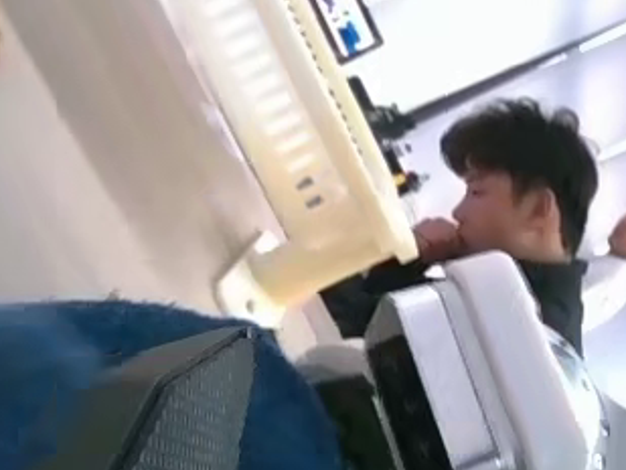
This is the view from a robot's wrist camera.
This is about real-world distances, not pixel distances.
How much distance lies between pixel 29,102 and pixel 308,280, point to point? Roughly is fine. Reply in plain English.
The estimated distance from pixel 308,280 to pixel 29,102 is 201 mm.
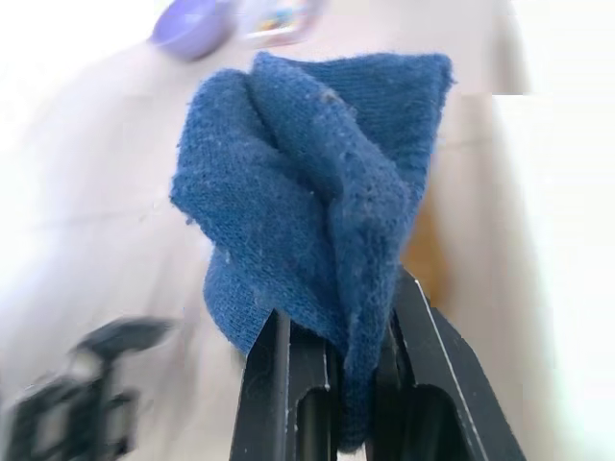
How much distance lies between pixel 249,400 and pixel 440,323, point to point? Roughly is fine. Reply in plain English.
The estimated distance from pixel 440,323 to pixel 249,400 is 35 mm.
